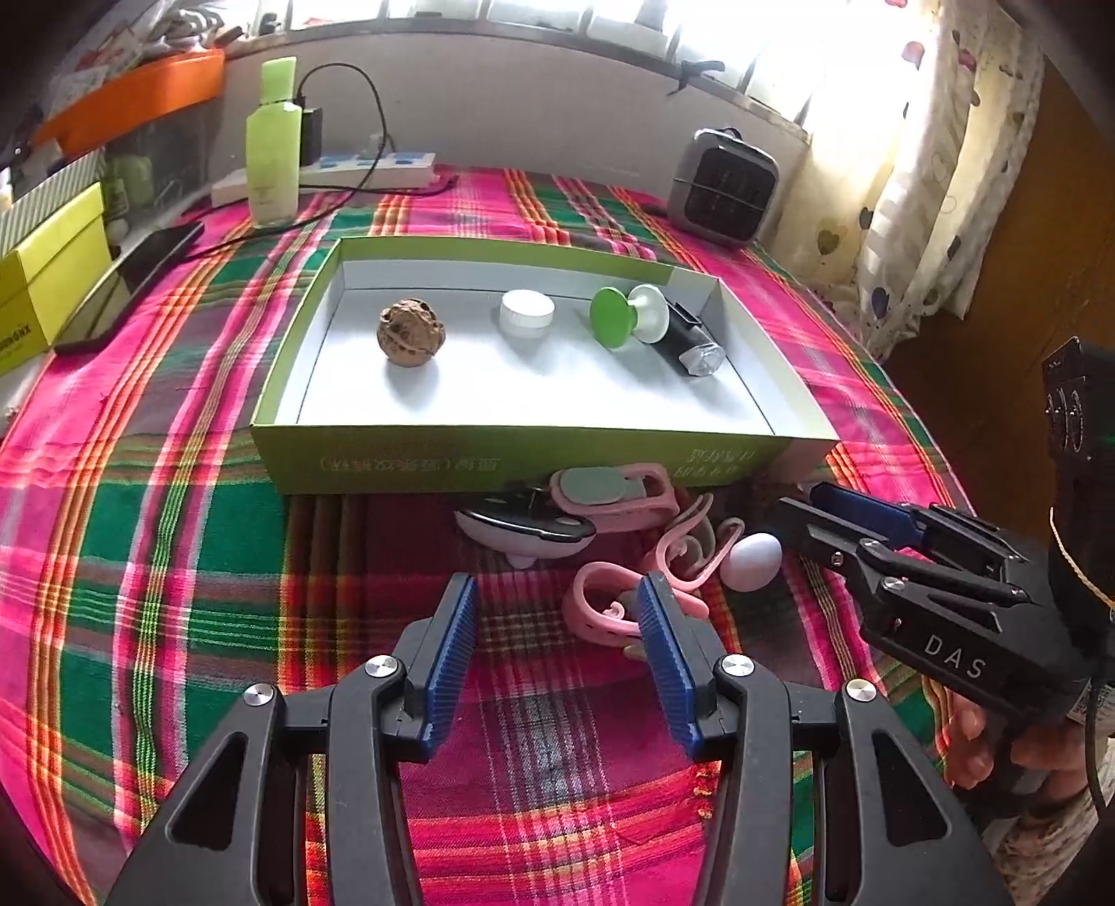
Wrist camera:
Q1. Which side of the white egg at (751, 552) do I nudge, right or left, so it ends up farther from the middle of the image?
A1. left

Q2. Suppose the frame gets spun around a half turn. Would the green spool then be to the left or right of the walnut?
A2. left

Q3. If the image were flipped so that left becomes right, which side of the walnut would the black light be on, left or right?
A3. left

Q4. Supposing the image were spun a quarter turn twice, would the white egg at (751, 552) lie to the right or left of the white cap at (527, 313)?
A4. left

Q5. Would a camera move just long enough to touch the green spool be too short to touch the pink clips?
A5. no

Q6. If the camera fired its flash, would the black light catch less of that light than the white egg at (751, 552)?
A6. yes

